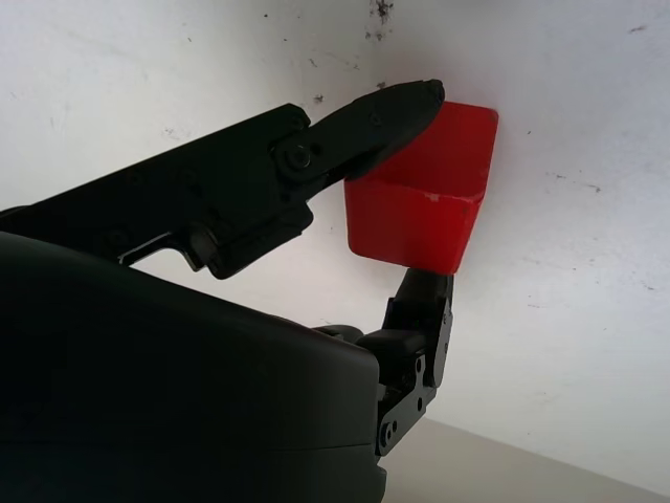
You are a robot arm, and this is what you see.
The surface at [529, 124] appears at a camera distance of 0.161 metres.
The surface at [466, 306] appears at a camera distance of 0.298 metres.
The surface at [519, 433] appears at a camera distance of 0.544 metres.
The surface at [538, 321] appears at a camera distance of 0.284 metres.
